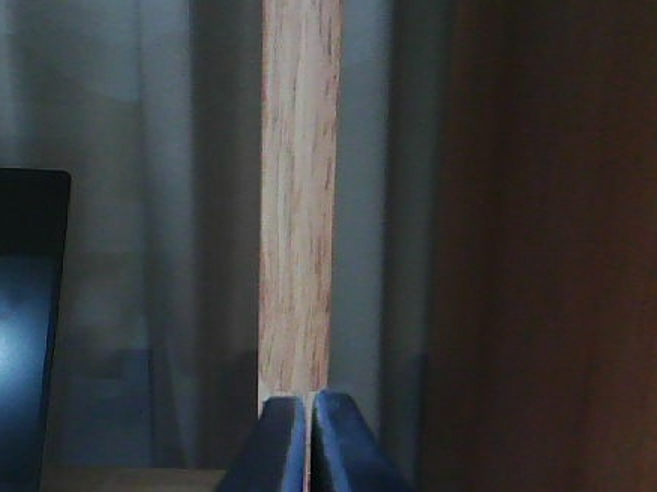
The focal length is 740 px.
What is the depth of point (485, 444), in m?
0.540
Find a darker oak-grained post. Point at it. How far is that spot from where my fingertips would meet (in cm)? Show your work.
Where the fingertips would meet: pixel (307, 450), depth ≈ 12.0 cm
Darker oak-grained post: pixel (299, 153), depth ≈ 18.1 cm
Forward = object depth - fingertip depth = 18.1 - 12.0 = 6.1 cm
Right of the fingertips ≈ -0.2 cm
Down from the fingertips ≈ -5.7 cm
Total distance = sqrt(forward^2 + right^2 + down^2) = sqrt(6.1^2 + (-0.2)^2 + (-5.7)^2) = 8.4 cm
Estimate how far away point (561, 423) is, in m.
0.405
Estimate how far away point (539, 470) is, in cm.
43.7
